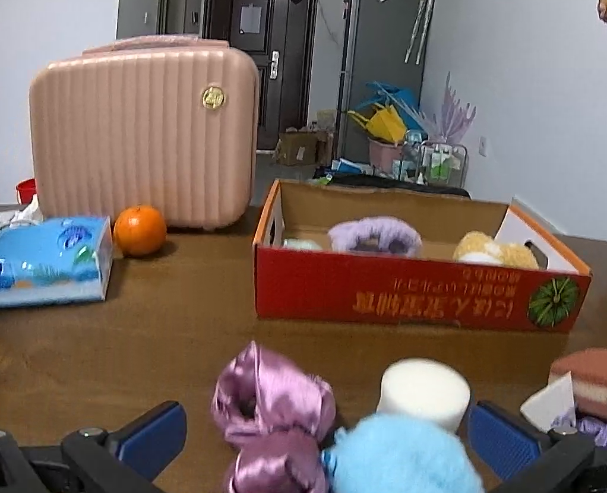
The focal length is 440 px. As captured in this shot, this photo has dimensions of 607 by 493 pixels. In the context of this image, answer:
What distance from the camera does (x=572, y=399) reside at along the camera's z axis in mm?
260

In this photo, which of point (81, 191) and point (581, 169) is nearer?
point (81, 191)

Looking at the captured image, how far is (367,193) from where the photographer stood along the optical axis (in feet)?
1.88

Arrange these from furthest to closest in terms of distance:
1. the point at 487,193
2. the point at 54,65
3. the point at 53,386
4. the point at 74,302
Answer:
the point at 487,193 → the point at 54,65 → the point at 74,302 → the point at 53,386

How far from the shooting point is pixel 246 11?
13.890ft

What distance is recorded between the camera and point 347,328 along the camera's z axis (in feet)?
1.27

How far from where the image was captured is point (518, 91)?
153.9cm

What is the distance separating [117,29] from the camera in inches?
91.61

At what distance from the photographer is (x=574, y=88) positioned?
1159 mm

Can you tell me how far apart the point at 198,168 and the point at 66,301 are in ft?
0.75

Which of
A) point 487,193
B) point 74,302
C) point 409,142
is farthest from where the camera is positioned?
point 409,142

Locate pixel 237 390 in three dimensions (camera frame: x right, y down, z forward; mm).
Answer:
(-41, 87, 261)

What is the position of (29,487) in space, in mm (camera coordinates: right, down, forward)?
(-53, 43, 63)

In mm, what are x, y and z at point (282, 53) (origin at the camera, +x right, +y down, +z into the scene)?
(-243, -2070, 4433)

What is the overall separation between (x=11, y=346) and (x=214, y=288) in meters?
0.21

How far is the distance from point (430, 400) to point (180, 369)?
185 millimetres

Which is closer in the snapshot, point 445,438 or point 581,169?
point 445,438

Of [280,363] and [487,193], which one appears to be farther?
[487,193]

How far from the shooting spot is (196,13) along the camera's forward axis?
4.03m

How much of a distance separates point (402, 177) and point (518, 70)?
97.2 centimetres

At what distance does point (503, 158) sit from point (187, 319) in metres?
1.65

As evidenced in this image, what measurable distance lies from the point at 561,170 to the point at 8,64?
3156 mm

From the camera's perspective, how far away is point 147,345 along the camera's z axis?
344 mm
